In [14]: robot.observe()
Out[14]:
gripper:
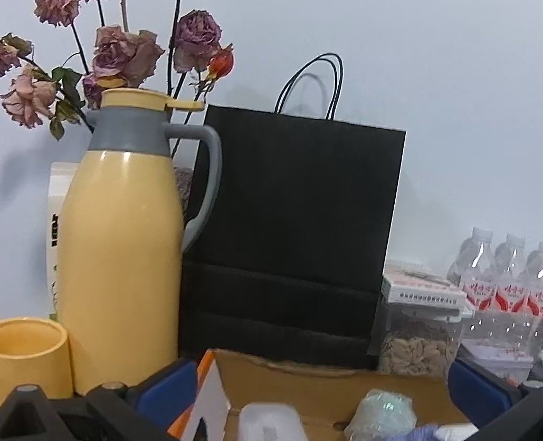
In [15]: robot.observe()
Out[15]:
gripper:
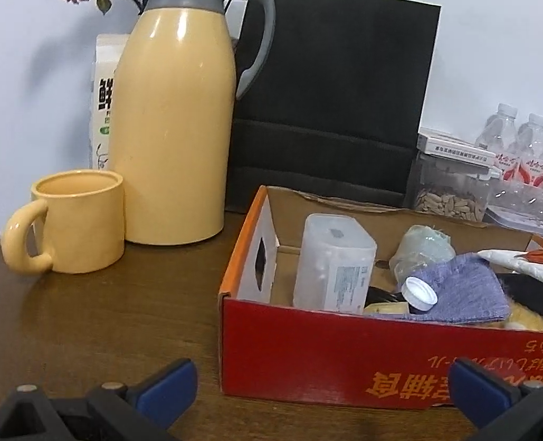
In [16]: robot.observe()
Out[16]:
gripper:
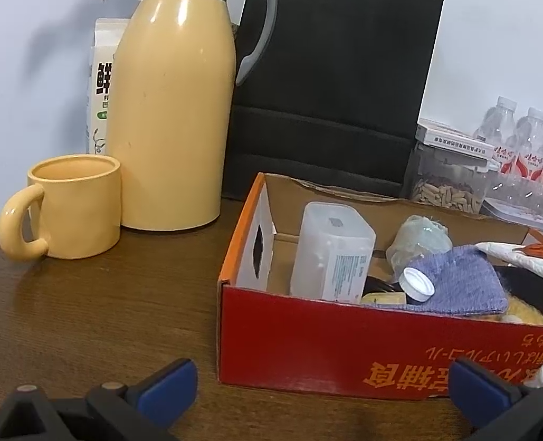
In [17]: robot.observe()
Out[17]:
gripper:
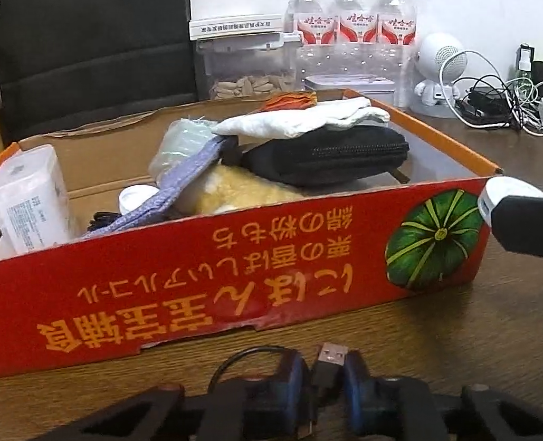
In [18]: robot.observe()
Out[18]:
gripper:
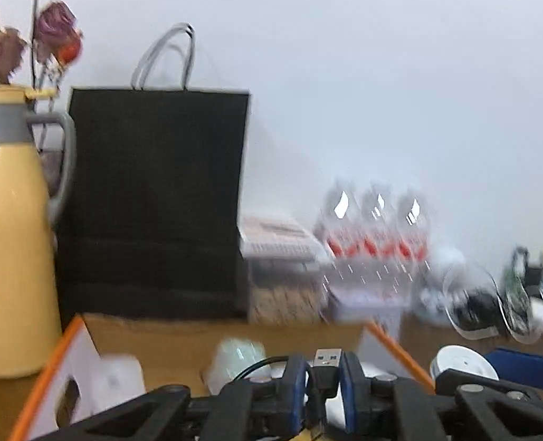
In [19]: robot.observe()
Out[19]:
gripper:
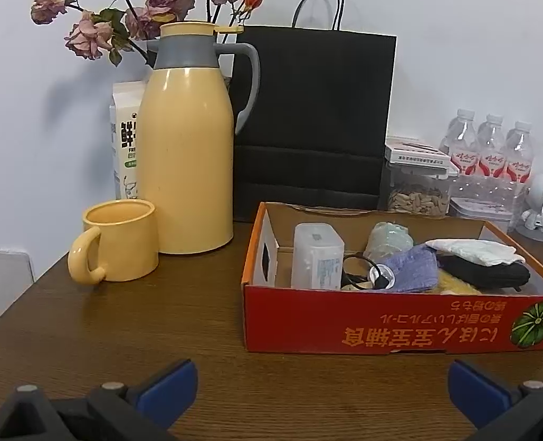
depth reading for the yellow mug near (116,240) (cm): 44.5
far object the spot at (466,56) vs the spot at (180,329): spot at (466,56)
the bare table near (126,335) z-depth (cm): 36.6
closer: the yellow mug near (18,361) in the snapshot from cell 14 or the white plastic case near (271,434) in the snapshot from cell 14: white plastic case
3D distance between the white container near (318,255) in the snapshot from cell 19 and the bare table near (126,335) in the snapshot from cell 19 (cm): 20.8
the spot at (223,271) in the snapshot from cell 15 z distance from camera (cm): 38.0
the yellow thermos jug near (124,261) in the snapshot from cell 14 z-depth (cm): 35.3
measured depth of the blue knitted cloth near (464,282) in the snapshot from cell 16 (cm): 25.9
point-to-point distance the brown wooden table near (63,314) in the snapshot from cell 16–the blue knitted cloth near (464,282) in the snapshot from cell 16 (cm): 30.2
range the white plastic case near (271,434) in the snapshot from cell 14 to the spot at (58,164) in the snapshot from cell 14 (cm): 42.6
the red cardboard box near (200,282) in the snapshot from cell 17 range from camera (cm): 16.7
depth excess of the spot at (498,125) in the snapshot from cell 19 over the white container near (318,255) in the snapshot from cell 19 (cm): 27.7
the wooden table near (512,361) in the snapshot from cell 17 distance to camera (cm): 15.7
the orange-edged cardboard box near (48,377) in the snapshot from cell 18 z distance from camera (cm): 26.4
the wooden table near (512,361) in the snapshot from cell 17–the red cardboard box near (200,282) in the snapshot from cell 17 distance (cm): 15.3
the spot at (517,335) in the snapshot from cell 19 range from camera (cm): 32.8
